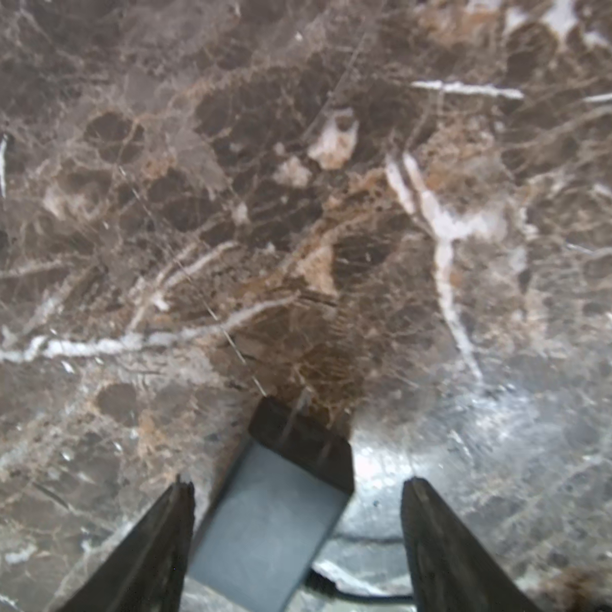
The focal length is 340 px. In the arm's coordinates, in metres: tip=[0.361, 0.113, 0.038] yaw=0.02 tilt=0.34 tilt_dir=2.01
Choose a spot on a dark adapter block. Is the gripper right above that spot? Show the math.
Dark adapter block: pixel (266, 535)
Going straight down, the gripper lands at: (295, 498)
Offset right in the picture ~ -0.008 m
Offset up in the picture ~ -0.011 m
Picture right, in the arm's axes = (cos(yaw), sin(yaw)) = (cos(0.02), sin(0.02)) = (1.000, 0.020)
Picture up, in the arm's axes = (-sin(yaw), cos(yaw)) = (-0.020, 1.000)
Move = offset right * picture right + offset up * picture up = -0.008 * (1.000, 0.020) + (-0.011) * (-0.020, 1.000) = (-0.008, -0.011) m
New position = tip + move = (0.361, 0.113) + (-0.008, -0.011) = (0.353, 0.102) m
Length of the move = sqrt((-0.008)**2 + (-0.011)**2) = 0.014 m
Lined up (within 0.02 m)? 0.014 < 0.02, so yes
